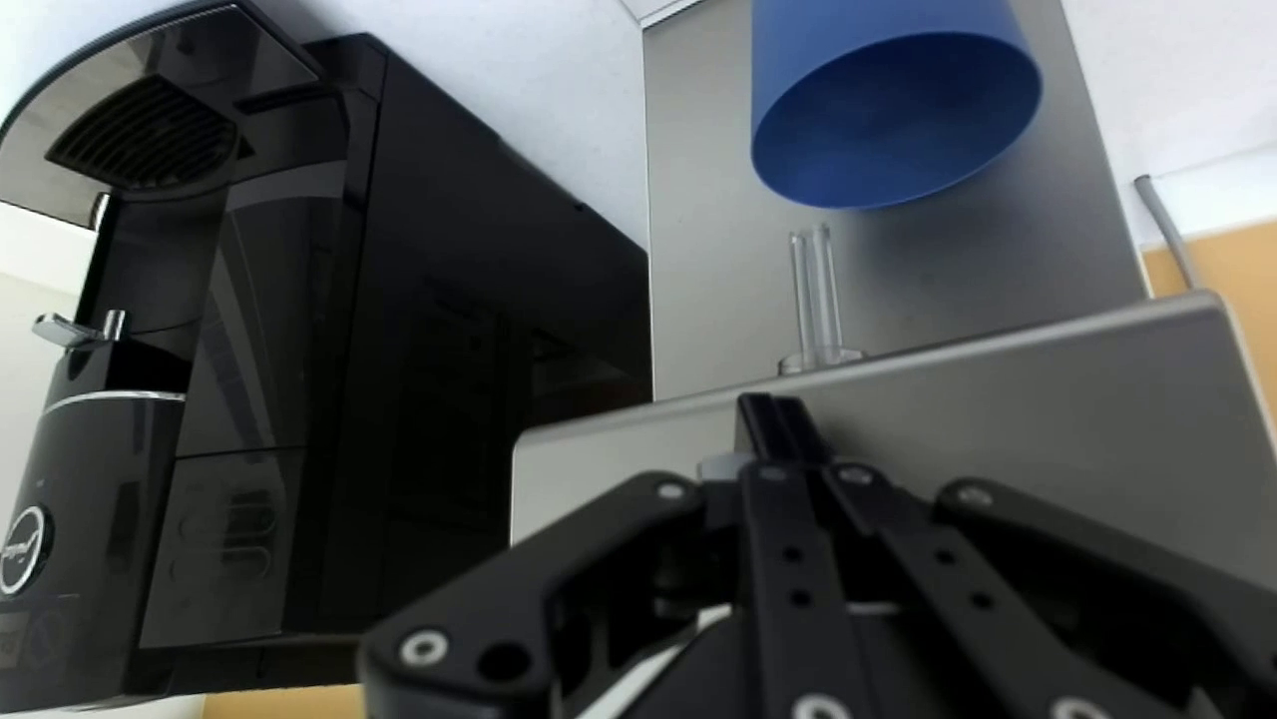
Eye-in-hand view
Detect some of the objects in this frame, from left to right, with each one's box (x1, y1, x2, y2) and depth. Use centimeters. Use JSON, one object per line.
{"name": "black coffee machine", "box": [0, 2, 650, 712], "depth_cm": 34.6}
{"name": "blue plastic cup", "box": [751, 0, 1043, 209], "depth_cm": 26.0}
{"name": "gray cable", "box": [1134, 175, 1203, 289], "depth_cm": 55.5}

